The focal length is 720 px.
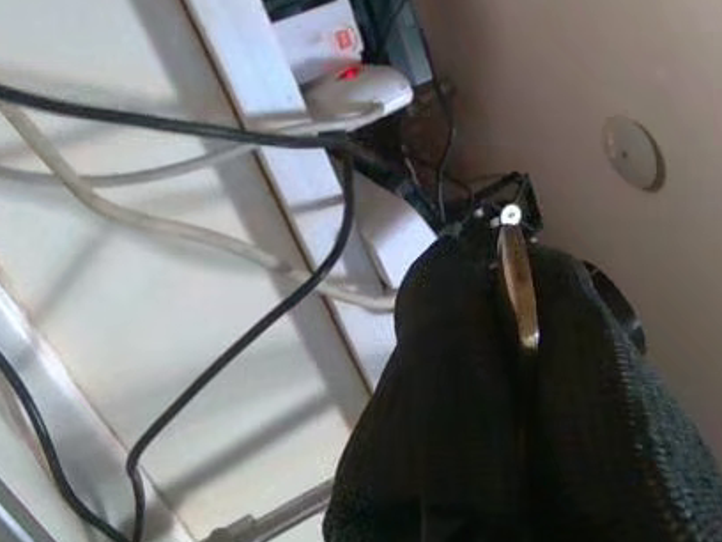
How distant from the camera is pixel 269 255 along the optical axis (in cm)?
48.2

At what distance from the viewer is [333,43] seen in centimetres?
47.6

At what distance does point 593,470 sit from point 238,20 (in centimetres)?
37.5

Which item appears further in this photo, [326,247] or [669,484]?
[326,247]

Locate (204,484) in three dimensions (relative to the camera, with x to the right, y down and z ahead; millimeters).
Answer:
(-111, 153, 536)

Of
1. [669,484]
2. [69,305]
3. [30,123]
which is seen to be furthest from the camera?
[69,305]

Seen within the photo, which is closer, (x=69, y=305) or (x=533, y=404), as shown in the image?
(x=533, y=404)

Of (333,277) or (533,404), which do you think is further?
(333,277)

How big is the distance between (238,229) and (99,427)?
6.15 inches

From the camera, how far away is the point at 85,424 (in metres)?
0.478

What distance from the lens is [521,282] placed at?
0.079 m

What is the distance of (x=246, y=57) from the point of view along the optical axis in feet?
1.310

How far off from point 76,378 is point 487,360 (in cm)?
45.0

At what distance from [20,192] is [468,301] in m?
0.397

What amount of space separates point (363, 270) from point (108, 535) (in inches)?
9.29

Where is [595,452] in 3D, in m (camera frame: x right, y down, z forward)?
(0.020, 0.016, 0.060)

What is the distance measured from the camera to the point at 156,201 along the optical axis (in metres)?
0.444

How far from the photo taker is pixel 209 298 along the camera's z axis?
481mm

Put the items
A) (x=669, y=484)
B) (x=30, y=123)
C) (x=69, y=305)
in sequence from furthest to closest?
(x=69, y=305) > (x=30, y=123) > (x=669, y=484)

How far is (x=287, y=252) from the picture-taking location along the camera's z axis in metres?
0.485

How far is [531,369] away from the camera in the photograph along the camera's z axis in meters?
0.071

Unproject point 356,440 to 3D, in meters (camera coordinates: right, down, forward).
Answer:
(0.000, 0.016, 0.069)
